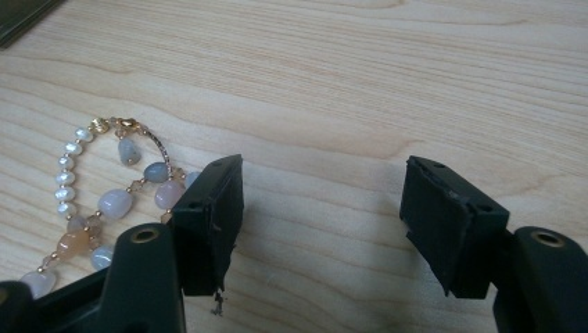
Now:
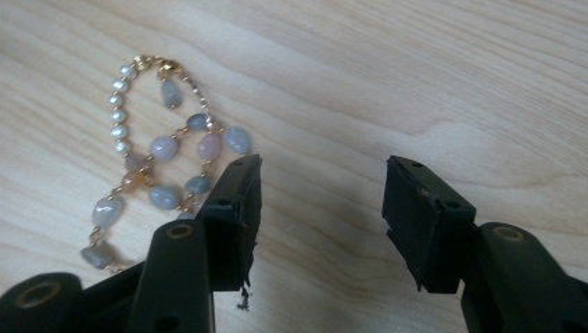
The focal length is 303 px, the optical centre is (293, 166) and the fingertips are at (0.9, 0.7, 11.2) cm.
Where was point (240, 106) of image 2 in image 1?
[203, 154]
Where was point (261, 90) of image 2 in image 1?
[224, 137]
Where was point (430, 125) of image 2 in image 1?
[402, 148]
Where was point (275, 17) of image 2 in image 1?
[234, 77]
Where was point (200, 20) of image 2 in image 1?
[164, 86]
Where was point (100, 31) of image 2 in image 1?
[60, 105]
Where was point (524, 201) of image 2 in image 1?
[525, 208]
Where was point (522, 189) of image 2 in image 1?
[516, 195]
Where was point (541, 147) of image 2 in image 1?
[518, 154]
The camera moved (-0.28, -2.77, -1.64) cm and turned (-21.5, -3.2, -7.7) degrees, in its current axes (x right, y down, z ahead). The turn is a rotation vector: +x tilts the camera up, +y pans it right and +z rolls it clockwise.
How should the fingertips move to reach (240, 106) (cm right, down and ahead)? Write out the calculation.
In image 1: (203, 154)
Lens distortion: small
Corrected for the turn = (203, 154) rotated by (21.5, 3.2, 7.7) degrees = (224, 22)
Parallax in y = 22 - 106 = -84 px
Pixels from centre = 22 - 166 = -144 px
Depth = (focal length · move down - pixels from centre · move ahead) / parallax = (303 · (-2.77) - (-144) · (-1.64)) / (-84) = (-839.31 - 236.16) / (-84) = -1075.47 / (-84) = 12.8 cm
Right of the camera = (x - centre x) · depth / focal length = (240 - 293) · 12.8 / 303 = -2.2 cm
Down from the camera = (y - centre y) · depth / focal length = (106 - 166) · 12.8 / 303 = -2.5 cm
Offset = (right, down, depth) - fingertips = (-2.2, -2.5, 12.8) - (0.9, 0.7, 11.2) = (-3.1, -3.2, 1.6) cm
Between the fingers? no
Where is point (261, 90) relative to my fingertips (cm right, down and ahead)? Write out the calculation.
In image 1: (224, 137)
Lens distortion: small
Corrected for the turn = (224, 137) rotated by (21.5, 3.2, 7.7) degrees = (248, 4)
Parallax in y = 4 - 90 = -86 px
Pixels from centre = 4 - 166 = -162 px
Depth = (focal length · move down - pixels from centre · move ahead) / parallax = (303 · (-2.77) - (-162) · (-1.64)) / (-86) = (-839.31 - 265.68) / (-86) = -1104.99 / (-86) = 12.8 cm
Right of the camera = (x - centre x) · depth / focal length = (261 - 293) · 12.8 / 303 = -1.4 cm
Down from the camera = (y - centre y) · depth / focal length = (90 - 166) · 12.8 / 303 = -3.2 cm
Offset = (right, down, depth) - fingertips = (-1.4, -3.2, 12.8) - (0.9, 0.7, 11.2) = (-2.3, -3.9, 1.6) cm
Between the fingers? no
